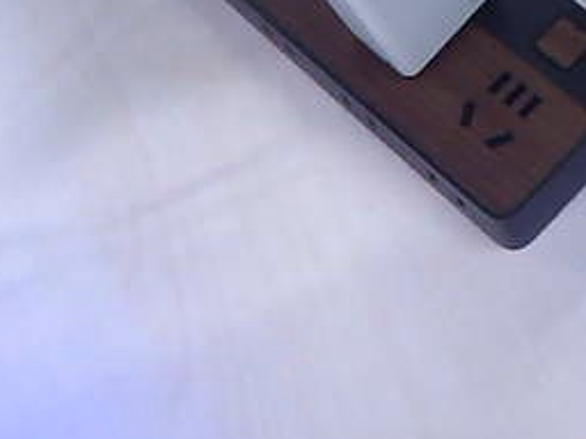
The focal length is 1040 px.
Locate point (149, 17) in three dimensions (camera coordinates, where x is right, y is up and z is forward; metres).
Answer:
(-0.055, 0.078, 0.404)

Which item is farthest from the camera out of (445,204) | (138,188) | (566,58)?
(138,188)

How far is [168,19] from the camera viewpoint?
1.316ft

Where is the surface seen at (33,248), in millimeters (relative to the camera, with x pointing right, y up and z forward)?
(-93, -10, 390)

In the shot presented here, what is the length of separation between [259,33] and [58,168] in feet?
0.294

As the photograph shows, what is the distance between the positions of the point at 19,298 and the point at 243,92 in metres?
0.108

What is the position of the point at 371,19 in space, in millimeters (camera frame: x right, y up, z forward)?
(22, 57, 290)

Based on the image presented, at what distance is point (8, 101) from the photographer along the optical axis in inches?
16.25

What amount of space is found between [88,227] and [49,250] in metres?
0.016

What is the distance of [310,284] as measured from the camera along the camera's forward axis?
35.2 centimetres

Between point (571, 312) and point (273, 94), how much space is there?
5.20 inches

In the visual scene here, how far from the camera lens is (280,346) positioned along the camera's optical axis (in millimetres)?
349

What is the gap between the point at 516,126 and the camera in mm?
312

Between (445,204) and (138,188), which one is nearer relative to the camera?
(445,204)

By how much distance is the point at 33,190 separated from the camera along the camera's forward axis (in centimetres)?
39.7

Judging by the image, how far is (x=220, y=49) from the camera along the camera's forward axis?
15.36 inches

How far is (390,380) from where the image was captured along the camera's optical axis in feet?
1.097

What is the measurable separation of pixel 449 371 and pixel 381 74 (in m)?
0.097

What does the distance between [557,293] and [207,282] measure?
4.69 inches

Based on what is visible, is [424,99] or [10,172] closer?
[424,99]

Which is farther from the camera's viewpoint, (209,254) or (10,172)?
(10,172)

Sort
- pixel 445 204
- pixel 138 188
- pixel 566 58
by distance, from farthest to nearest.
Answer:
pixel 138 188
pixel 445 204
pixel 566 58

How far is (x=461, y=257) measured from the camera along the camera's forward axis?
338 millimetres
